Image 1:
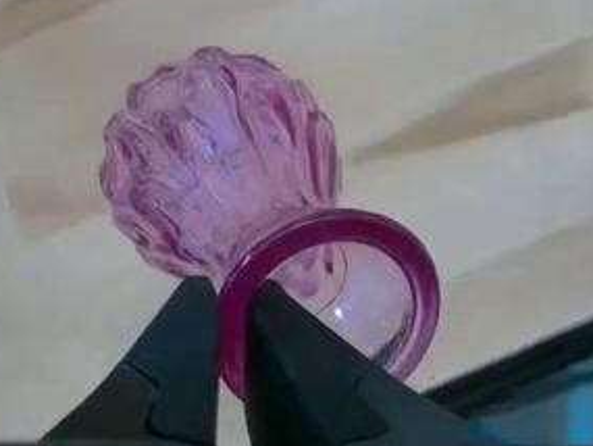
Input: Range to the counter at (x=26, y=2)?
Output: The counter at (x=26, y=2) sits about 0.224 m away.
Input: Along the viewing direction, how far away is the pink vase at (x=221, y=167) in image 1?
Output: It's 0.137 m away.
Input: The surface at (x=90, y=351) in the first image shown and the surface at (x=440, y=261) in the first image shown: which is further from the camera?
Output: The surface at (x=440, y=261) in the first image shown is more distant.
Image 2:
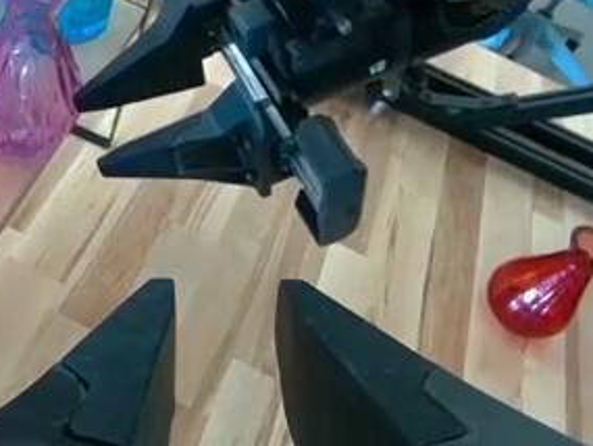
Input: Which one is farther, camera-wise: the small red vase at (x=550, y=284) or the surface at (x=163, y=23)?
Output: The small red vase at (x=550, y=284) is further away.
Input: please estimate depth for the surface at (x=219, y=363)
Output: Roughly 0.487 m from the viewpoint.
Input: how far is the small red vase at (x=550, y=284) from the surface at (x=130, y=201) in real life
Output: Roughly 0.340 m in a straight line.
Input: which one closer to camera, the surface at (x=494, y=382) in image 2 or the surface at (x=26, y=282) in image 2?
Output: The surface at (x=26, y=282) in image 2 sits closer.
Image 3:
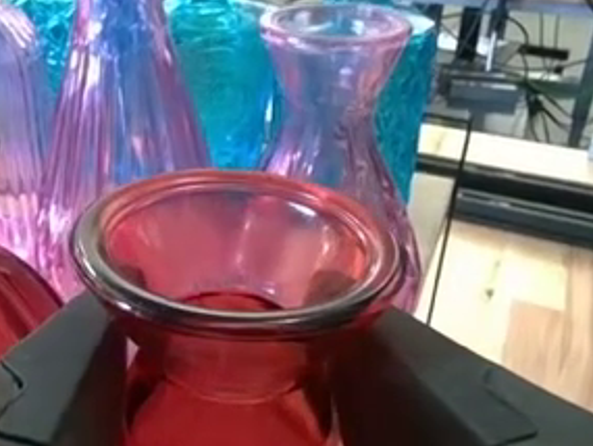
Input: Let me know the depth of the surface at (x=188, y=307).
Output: 0.076 m from the camera.
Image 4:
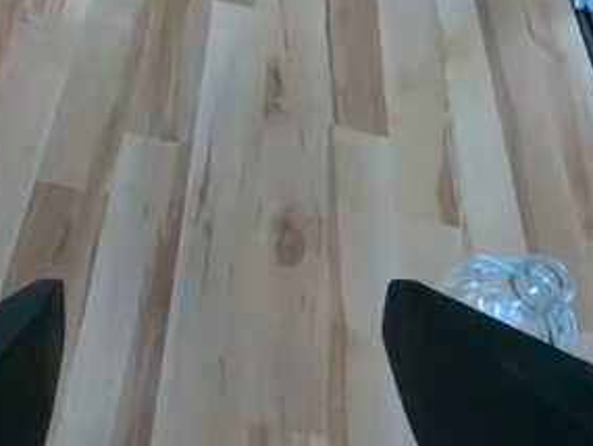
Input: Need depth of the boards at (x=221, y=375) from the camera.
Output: Roughly 0.348 m.
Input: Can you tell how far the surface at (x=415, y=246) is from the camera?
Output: The camera is 0.434 m from the surface at (x=415, y=246).
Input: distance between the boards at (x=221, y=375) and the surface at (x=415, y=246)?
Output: Somewhere around 0.153 m.
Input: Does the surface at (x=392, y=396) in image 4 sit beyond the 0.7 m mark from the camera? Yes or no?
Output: No
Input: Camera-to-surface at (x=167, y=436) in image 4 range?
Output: 0.322 m.
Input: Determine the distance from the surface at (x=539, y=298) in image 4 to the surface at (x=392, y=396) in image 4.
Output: They're about 0.090 m apart.
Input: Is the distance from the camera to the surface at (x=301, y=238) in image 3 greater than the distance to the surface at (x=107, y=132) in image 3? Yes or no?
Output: No
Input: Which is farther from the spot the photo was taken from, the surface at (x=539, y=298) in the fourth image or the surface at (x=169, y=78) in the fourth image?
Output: The surface at (x=169, y=78) in the fourth image is the farther one.
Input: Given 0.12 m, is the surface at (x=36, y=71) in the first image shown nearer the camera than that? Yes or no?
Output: No
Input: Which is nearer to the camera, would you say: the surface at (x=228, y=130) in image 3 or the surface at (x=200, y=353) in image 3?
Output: It's the surface at (x=200, y=353) in image 3.
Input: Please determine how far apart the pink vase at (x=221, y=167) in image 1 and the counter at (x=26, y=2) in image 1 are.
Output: About 0.136 m.
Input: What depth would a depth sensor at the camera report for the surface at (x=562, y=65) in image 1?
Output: About 0.305 m.
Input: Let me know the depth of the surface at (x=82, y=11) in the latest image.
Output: Roughly 0.453 m from the viewpoint.
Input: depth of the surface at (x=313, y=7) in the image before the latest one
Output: I'd estimate 0.182 m.
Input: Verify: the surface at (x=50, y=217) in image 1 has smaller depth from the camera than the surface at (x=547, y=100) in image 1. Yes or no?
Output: Yes
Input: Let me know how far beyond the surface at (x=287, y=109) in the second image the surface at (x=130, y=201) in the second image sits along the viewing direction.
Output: The surface at (x=130, y=201) in the second image is 0.232 m farther back.
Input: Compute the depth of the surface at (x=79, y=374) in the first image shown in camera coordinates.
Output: 0.277 m.
